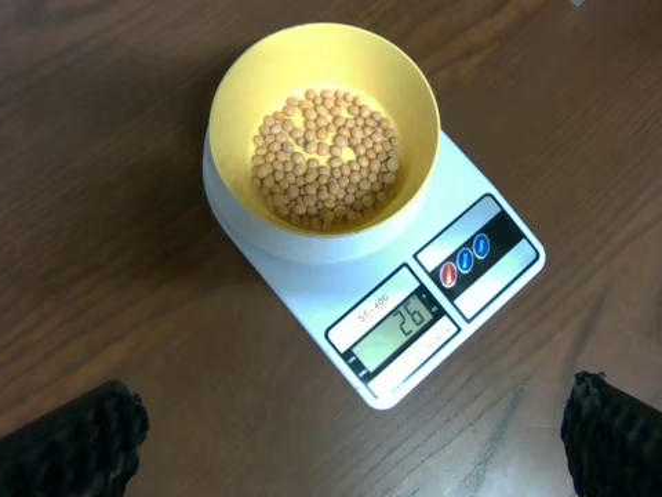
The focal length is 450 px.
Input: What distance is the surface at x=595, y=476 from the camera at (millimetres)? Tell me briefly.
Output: The range from the camera to the surface at x=595, y=476 is 87 mm.
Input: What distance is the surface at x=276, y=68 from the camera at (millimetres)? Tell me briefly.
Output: The range from the camera to the surface at x=276, y=68 is 255 mm.
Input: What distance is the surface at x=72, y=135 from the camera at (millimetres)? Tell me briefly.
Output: The range from the camera to the surface at x=72, y=135 is 320 mm.
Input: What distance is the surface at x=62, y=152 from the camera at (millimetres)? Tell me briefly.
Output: The range from the camera to the surface at x=62, y=152 is 318 mm.
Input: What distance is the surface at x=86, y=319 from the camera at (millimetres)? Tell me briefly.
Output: The range from the camera to the surface at x=86, y=319 is 293 mm.
